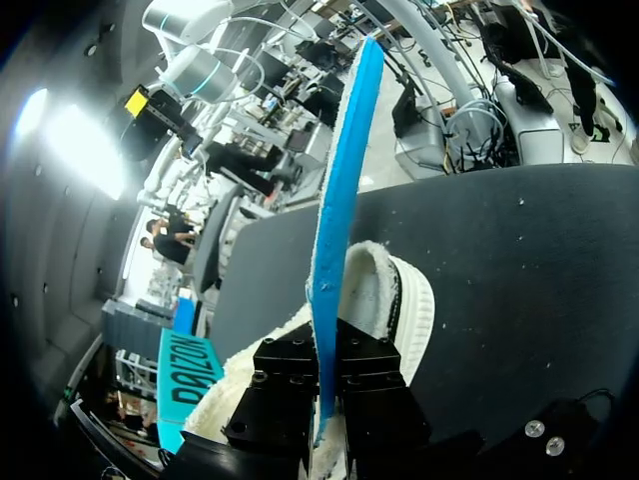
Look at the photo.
How far into the scene is pixel (x=399, y=252), counting from the camera? 7.0 in
How far into the scene is pixel (x=253, y=298), counting from the camera? 14.6 in
How far into the scene is pixel (x=412, y=272), counting from the camera? 5.4 in
How far into the scene is pixel (x=472, y=177), counting from the camera? 5.6 in
How far into the scene is pixel (x=214, y=193), counting from the camera? 143.7 in
How far into the scene is pixel (x=309, y=107), counting from the camera? 67.8 in
Depth estimate for pixel (x=235, y=278), please. 19.9 in
